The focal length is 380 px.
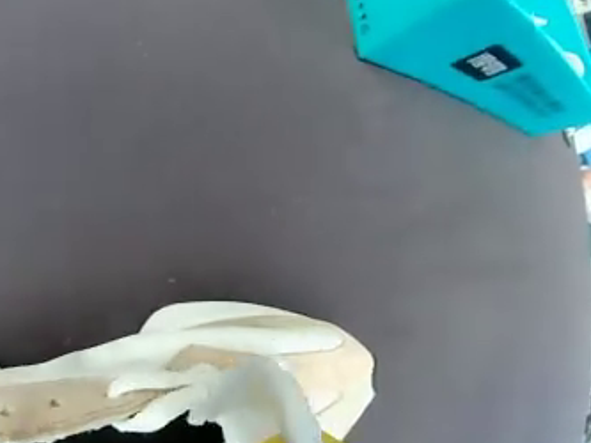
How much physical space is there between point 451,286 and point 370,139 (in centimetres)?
15.4

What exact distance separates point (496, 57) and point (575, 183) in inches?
19.76

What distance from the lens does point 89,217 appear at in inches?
7.11

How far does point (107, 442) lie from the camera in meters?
0.133

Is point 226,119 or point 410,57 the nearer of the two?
point 226,119

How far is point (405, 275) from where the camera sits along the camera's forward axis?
29.1 centimetres

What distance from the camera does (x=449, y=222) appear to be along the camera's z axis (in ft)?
1.095

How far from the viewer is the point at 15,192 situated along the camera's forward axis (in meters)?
0.161

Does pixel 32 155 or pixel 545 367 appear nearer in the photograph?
pixel 32 155

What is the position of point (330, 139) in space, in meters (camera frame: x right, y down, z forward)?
(0.026, -0.062, 0.273)

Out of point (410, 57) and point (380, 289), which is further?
point (410, 57)

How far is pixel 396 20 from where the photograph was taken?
0.866 ft

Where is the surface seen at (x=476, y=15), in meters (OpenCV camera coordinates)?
(0.131, -0.164, 0.229)

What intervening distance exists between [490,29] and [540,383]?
0.467 meters

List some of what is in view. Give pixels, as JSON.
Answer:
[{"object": "tongue", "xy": [293, 392]}]

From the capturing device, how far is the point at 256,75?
25.0cm

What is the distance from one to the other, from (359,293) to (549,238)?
15.77 inches

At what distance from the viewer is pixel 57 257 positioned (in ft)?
0.551
